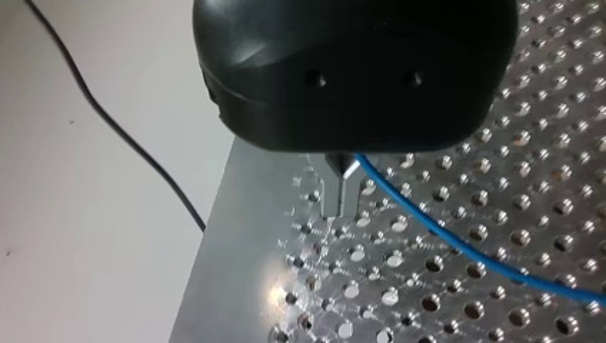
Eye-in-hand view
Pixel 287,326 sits 22.8cm from the camera.
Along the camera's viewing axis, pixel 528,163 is 23.9cm out.
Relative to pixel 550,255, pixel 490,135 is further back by 3.4cm.
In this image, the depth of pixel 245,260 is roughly 24.8cm.
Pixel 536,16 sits 28.1cm from the camera.
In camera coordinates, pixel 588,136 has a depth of 23.9cm.
